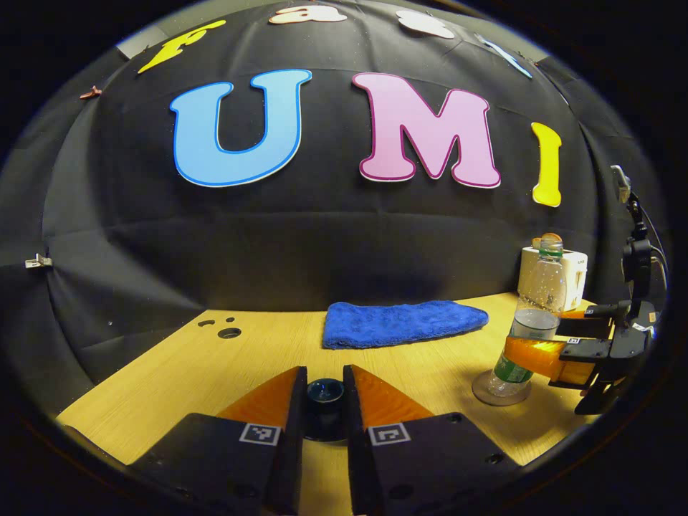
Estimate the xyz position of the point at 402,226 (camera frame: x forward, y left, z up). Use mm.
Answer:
(456, -122, 74)

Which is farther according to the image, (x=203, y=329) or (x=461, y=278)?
(x=461, y=278)

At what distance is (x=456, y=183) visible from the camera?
1.402 ft

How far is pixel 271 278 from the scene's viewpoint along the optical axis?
50.0 centimetres

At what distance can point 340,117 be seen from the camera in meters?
0.378

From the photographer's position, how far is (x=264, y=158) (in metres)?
0.379

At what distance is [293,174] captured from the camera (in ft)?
1.335

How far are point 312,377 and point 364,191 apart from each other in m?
0.386

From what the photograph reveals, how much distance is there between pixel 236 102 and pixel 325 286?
1.684ft

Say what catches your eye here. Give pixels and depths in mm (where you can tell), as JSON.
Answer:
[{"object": "wooden table", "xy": [203, 373], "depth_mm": 274}, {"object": "blue cloth", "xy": [402, 325], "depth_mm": 434}, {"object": "dark blue teacup lid", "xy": [324, 393], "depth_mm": 115}, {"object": "coaster", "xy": [482, 390], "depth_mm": 212}, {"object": "bottle", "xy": [529, 330]}]

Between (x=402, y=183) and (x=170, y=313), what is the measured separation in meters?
0.713

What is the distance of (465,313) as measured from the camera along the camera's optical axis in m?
0.422

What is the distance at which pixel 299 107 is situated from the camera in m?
0.358

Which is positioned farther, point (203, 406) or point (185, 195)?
point (185, 195)

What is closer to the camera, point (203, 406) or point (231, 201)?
point (203, 406)

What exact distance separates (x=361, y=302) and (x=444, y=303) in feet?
0.660

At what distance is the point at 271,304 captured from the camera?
53.9 centimetres

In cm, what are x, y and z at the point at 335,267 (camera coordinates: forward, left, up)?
(48.9, 1.7, -2.4)
